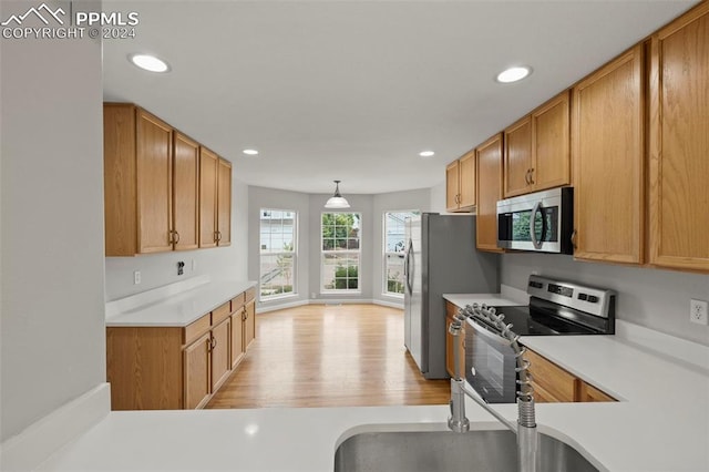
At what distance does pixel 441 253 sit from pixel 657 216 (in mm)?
2152

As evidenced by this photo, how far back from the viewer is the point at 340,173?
4.82 m

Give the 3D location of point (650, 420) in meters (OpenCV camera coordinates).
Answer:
(0.92, 0.57, 1.11)

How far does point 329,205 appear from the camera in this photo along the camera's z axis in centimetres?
555

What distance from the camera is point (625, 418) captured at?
1106 millimetres

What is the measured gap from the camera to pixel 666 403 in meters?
1.26

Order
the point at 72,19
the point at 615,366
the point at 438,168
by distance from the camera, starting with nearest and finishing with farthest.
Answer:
1. the point at 72,19
2. the point at 615,366
3. the point at 438,168

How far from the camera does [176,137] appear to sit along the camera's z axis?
9.62 feet

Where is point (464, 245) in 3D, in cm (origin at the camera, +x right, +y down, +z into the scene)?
(113, 10, 365)

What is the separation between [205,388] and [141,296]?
941mm

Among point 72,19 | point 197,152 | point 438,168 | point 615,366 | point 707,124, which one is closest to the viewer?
point 72,19

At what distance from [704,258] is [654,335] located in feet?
2.47

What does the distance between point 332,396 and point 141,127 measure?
104 inches

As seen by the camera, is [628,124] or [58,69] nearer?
[58,69]

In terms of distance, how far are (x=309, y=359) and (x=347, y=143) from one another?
2483 millimetres

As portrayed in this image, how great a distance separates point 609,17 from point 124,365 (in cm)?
321

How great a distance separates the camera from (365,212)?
731 cm

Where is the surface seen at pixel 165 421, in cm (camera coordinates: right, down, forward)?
(-55, 54, 105)

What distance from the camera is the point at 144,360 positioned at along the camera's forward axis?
2391 millimetres

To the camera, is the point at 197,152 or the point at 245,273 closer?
the point at 197,152

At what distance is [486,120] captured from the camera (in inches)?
104

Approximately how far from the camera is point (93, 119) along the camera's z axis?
3.38 feet

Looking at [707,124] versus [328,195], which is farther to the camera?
[328,195]
